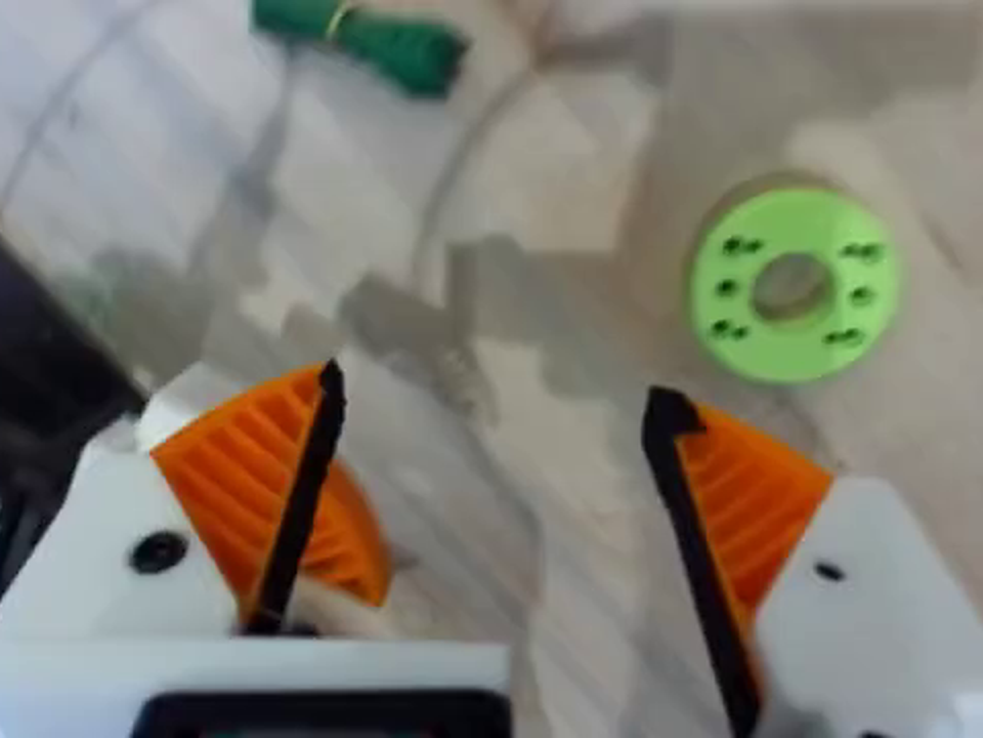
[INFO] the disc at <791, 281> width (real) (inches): 3
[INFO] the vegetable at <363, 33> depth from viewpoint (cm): 33
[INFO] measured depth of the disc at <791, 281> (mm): 350
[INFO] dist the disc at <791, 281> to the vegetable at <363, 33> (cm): 22
